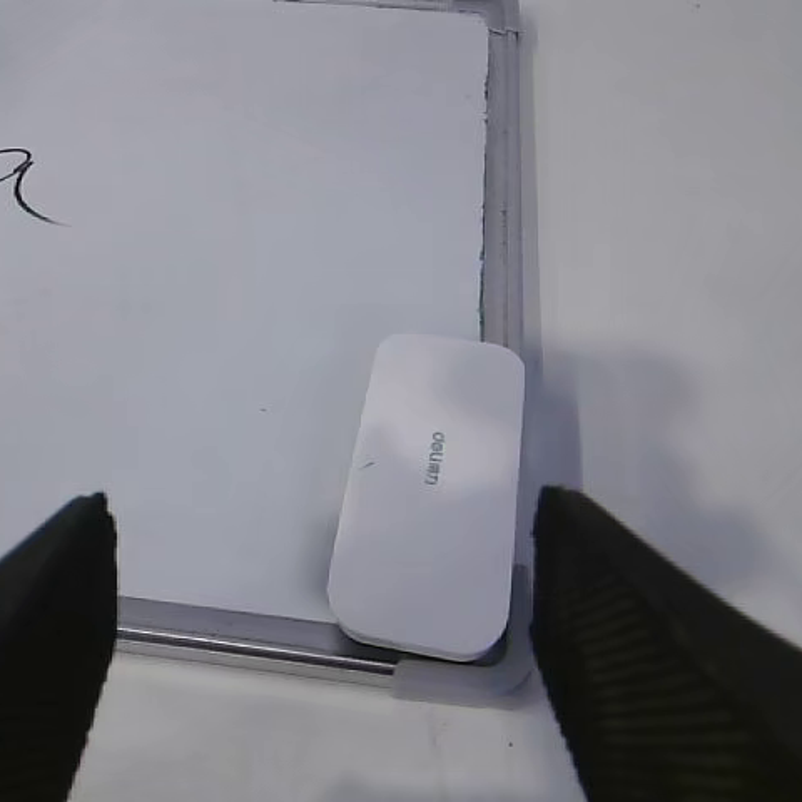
**Horizontal alignment with the flat white rounded eraser @ (x=430, y=495) requires moving which way, left or right?**
Right

**How far is it, along the gripper's heading, from the fingertips to the flat white rounded eraser @ (x=430, y=495)?**
15.0 centimeters

